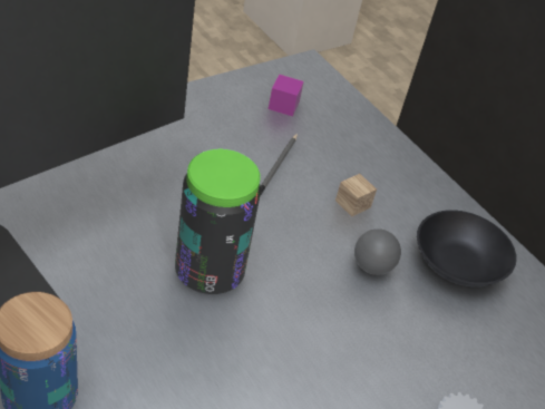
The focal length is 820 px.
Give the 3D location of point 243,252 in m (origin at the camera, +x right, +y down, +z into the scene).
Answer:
(-0.030, 0.050, 0.851)

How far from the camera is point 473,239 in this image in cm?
99.3

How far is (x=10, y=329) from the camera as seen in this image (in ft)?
2.208

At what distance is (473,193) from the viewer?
1427 mm

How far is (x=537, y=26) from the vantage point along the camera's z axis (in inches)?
47.83

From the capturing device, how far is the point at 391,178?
1.065 m

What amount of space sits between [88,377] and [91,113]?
0.835 ft

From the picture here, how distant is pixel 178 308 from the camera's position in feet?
2.831

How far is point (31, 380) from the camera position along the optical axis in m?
0.684

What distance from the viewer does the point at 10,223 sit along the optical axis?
911 millimetres

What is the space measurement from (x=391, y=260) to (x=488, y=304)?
0.413 feet

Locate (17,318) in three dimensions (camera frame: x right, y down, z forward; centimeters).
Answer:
(-21.5, 9.6, 68.2)

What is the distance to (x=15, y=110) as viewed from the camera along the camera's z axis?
711mm

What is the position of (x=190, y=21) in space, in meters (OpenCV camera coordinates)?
(-0.079, -0.174, 0.787)
